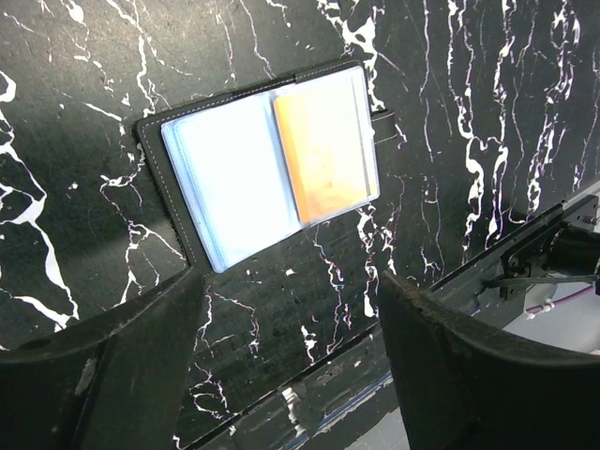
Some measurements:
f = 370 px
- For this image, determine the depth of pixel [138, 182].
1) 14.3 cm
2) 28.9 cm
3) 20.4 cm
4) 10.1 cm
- 3
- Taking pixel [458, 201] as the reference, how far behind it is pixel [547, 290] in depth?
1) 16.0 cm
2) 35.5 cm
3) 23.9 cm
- 1
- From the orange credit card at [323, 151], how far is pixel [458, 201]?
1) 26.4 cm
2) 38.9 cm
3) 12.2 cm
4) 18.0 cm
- 4
